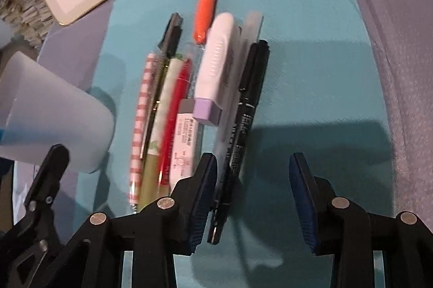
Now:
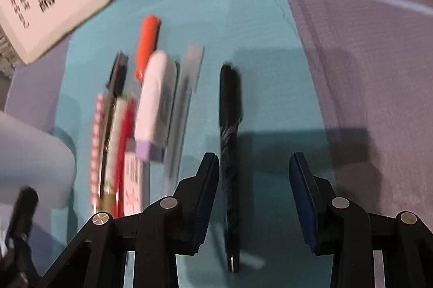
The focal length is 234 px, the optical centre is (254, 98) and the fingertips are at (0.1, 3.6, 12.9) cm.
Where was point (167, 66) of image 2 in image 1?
[233, 28]
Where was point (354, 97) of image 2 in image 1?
[411, 81]
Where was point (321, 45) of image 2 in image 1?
[381, 26]
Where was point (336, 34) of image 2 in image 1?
[395, 18]
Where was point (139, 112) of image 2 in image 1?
[199, 71]
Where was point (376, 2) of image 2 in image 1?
out of view
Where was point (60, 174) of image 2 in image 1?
[96, 135]
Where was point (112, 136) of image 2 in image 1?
[162, 97]
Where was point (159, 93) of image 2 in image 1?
[224, 52]
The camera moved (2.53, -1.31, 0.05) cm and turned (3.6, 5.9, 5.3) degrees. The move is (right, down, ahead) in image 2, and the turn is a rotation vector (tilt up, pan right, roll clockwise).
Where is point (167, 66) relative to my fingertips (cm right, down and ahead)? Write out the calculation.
Match in image 1: (233, 28)
Lens distortion: too large to triangulate
Depth by eye ≈ 15.3 cm
Right of the camera ≈ -6.0 cm
Down from the camera ≈ -2.2 cm
From the fingertips = (right, down, depth) - fingertips = (-6.0, -2.2, 15.3) - (0.1, 3.6, 12.9) = (-6.1, -5.8, 2.4) cm
Between the fingers? no
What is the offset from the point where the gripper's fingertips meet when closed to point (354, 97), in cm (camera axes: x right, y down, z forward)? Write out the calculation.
Match in image 1: (411, 81)
Lens distortion: too large to triangulate
Depth by eye ≈ 14.6 cm
Right of the camera ≈ 6.6 cm
Down from the camera ≈ -0.1 cm
From the fingertips = (right, down, depth) - fingertips = (6.6, -0.1, 14.6) - (0.1, 3.6, 12.9) = (6.5, -3.7, 1.7) cm
Between the fingers? no
